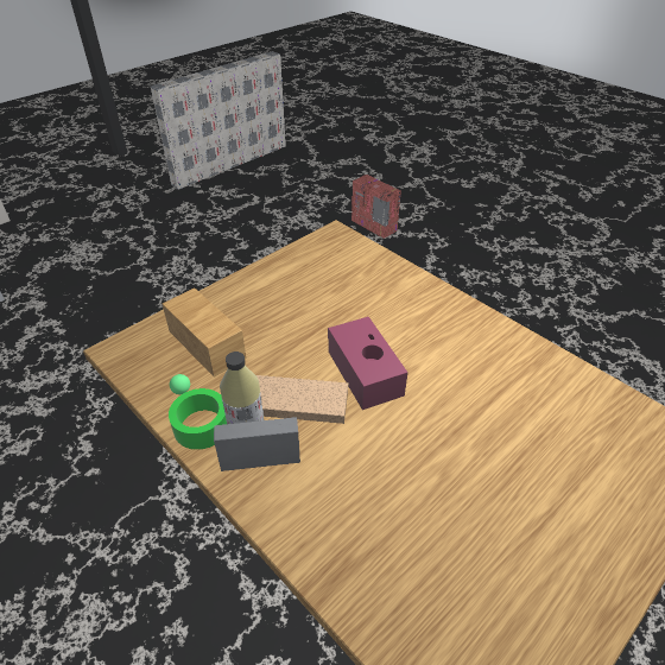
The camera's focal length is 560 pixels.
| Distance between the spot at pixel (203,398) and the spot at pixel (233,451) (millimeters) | 153 |
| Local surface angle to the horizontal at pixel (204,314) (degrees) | 0 |
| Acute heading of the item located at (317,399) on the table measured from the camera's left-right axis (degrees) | 6 |
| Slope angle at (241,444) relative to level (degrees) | 90 |
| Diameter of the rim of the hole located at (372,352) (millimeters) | 42 |
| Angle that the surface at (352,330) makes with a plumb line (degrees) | 90 |
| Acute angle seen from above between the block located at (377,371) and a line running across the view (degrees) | 67 |
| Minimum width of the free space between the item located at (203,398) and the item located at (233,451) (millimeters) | 29 |
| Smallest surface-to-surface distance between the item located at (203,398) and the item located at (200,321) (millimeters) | 71 |
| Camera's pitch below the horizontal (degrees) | 43 |
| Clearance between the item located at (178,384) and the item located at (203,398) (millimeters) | 30 |
